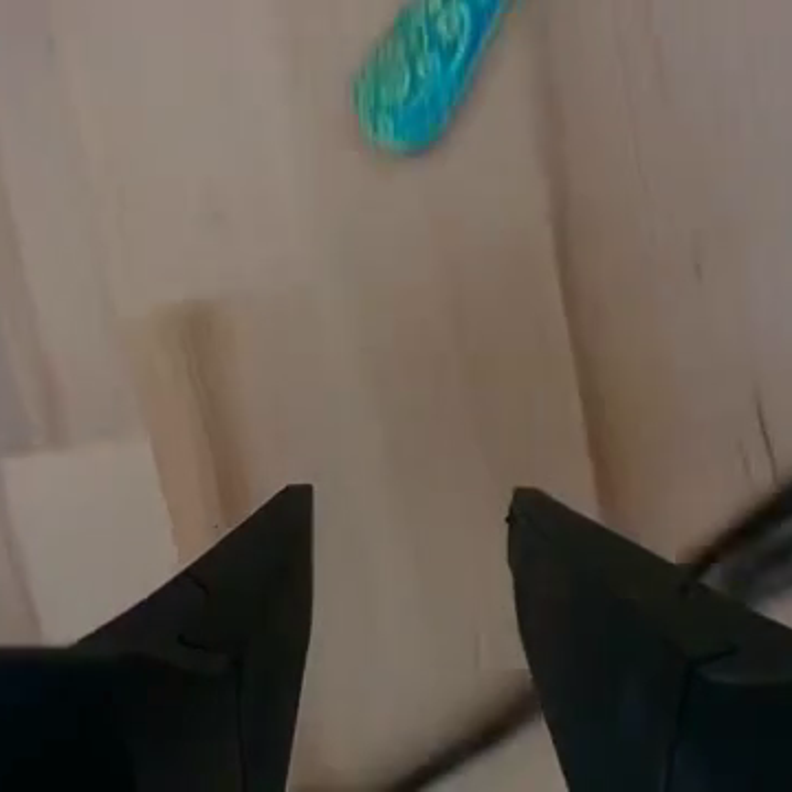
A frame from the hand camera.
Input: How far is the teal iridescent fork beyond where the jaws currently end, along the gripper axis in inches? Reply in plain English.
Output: The fingertips would draw even with the teal iridescent fork after a forward move of 2.0 inches.
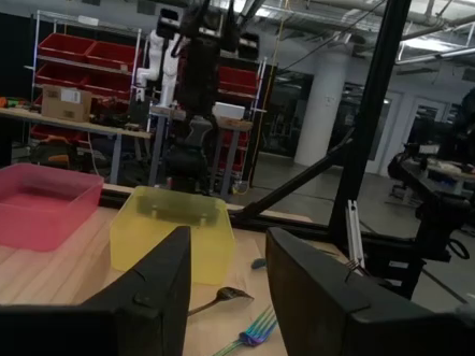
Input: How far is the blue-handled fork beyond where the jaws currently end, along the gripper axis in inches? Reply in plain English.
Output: The fingertips would draw even with the blue-handled fork after a forward move of 8.9 inches.
